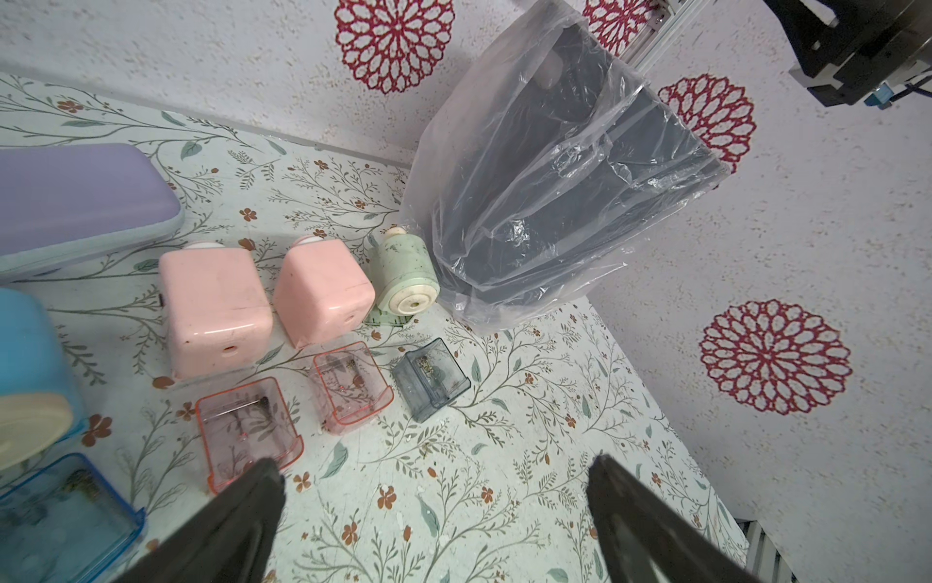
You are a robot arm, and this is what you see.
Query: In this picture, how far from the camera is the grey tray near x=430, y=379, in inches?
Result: 13.0in
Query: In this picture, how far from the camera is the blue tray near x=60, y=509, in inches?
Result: 6.8in
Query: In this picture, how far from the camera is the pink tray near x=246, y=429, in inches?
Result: 9.2in
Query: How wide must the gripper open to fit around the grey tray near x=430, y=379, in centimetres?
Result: 7.0cm
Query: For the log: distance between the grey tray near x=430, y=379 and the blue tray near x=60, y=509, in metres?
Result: 0.249m
